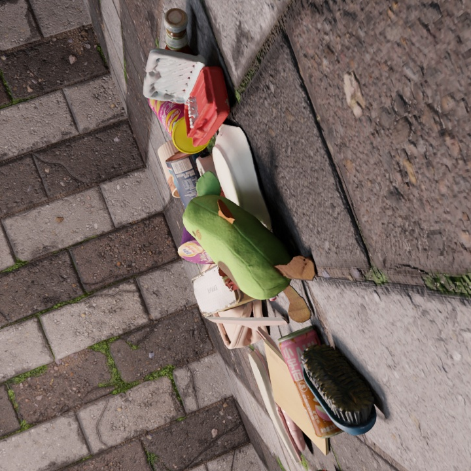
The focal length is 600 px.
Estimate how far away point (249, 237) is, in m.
0.797
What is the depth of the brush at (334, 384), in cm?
74.4
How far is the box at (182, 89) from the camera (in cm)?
89.9
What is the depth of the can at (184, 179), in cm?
119.9
